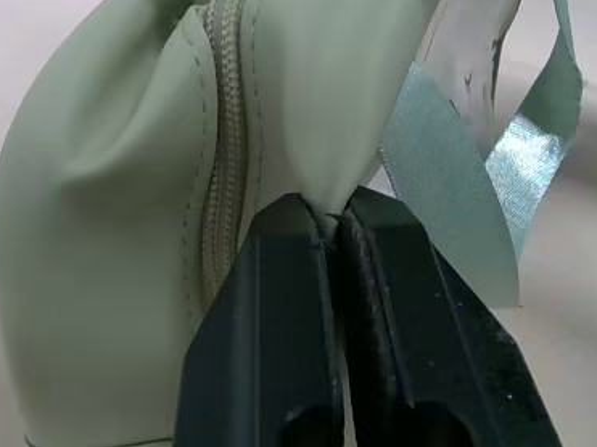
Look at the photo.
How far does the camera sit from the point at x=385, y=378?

64 millimeters

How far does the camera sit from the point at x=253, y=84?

108 millimeters

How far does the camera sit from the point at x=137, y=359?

119 millimeters

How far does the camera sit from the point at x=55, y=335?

116 millimeters

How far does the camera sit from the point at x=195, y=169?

112 millimeters

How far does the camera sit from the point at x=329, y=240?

94 millimeters

